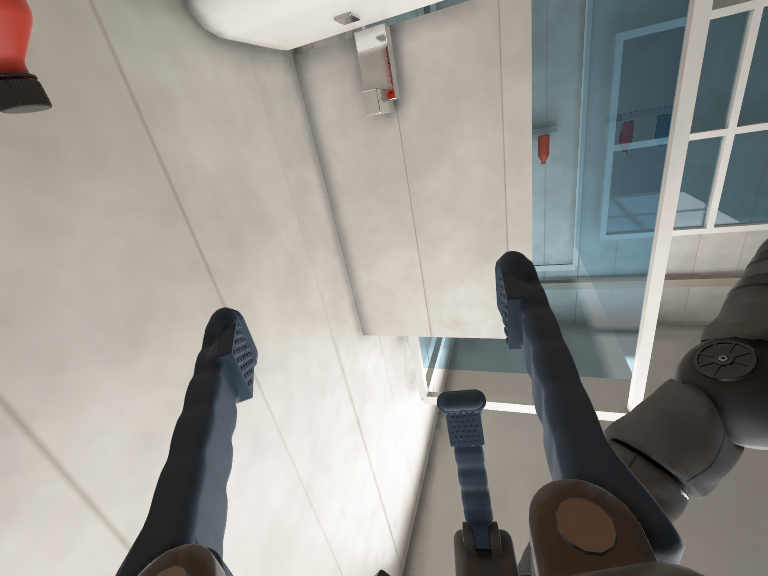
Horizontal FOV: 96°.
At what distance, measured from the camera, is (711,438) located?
292mm

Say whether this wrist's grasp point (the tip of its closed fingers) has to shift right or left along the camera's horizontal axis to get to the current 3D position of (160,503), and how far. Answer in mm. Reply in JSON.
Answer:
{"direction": "left", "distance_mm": 47}

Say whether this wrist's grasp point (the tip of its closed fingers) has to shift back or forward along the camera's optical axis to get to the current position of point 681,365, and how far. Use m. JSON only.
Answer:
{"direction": "forward", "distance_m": 0.159}

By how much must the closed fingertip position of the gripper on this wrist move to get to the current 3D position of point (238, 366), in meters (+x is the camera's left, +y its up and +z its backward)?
(0.053, -0.023, 0.035)

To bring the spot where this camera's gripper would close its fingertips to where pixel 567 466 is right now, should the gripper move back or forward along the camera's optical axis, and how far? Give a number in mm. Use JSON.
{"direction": "back", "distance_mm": 103}

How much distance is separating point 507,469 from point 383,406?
81.7 cm

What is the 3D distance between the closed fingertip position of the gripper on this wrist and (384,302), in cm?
74.8

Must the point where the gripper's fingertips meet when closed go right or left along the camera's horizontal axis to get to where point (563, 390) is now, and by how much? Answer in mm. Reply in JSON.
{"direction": "right", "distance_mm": 53}

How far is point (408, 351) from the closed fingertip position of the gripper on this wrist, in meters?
1.269

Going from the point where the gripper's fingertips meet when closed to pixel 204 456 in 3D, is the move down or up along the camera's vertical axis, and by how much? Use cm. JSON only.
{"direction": "down", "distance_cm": 3.8}

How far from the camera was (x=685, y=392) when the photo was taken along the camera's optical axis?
0.314 m

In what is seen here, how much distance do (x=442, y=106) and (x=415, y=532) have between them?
151.6 cm

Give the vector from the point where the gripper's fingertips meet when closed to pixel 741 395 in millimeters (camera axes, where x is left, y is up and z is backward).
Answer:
(-301, -79, -109)

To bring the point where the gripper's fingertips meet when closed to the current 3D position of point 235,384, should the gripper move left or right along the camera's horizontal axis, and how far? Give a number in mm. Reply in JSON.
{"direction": "left", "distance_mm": 55}

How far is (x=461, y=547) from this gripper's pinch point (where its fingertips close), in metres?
0.236

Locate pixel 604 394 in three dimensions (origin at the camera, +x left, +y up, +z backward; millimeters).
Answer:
(-1162, -561, -1824)

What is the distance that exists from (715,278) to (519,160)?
2090 mm

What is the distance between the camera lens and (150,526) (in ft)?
0.256

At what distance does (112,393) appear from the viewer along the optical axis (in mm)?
376

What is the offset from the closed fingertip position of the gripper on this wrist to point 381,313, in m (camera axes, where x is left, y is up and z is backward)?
(0.001, -0.060, -0.767)
